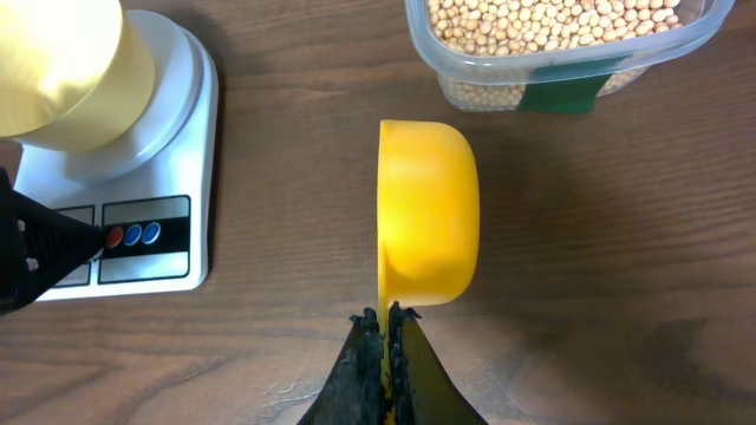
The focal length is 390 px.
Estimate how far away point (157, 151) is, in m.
0.27
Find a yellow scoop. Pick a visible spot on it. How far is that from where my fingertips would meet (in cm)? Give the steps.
Where the fingertips would meet: pixel (373, 351), depth ≈ 9.5 cm
Yellow scoop: pixel (429, 198), depth ≈ 10.5 cm
Forward = object depth - fingertip depth = 10.5 - 9.5 = 1.0 cm
Right of the fingertips ≈ 1.5 cm
Down from the fingertips ≈ -3.8 cm
Distance = sqrt(forward^2 + right^2 + down^2) = sqrt(1.0^2 + 1.5^2 + (-3.8)^2) = 4.2 cm
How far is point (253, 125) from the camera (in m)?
0.29
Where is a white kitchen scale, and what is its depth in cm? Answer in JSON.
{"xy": [130, 187], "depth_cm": 26.6}
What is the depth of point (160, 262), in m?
0.25
